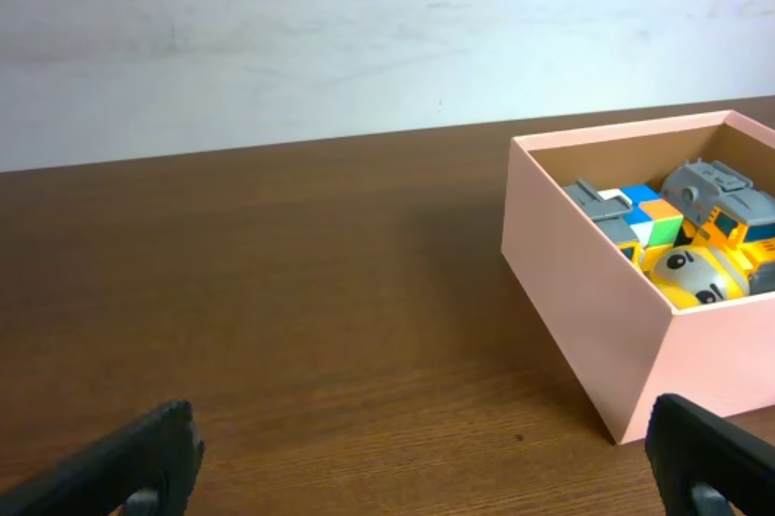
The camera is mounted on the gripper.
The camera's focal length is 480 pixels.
**Question:** The container located at [600, 334] within 0.09m of the fingers' ends? True or false?
**Answer:** false

